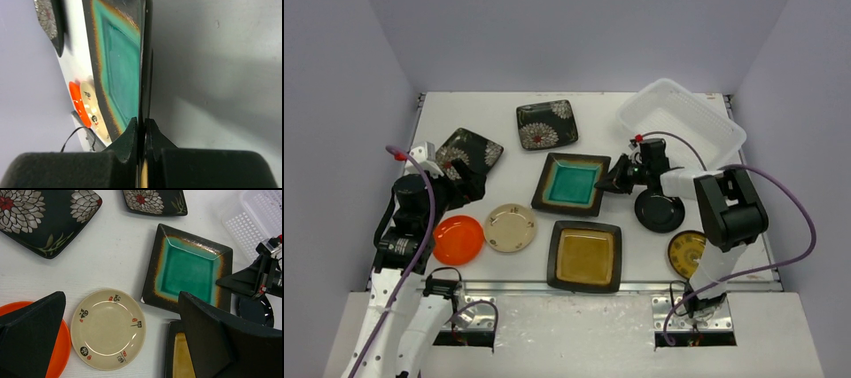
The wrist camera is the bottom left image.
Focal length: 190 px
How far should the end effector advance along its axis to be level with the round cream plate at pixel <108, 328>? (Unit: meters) 0.071 meters.
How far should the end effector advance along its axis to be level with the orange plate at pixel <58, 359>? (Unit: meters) 0.009 meters.
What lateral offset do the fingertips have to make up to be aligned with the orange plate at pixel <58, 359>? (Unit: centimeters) Left by 11.4 centimeters.
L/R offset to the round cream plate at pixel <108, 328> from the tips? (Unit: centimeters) Left by 3.2 centimeters.
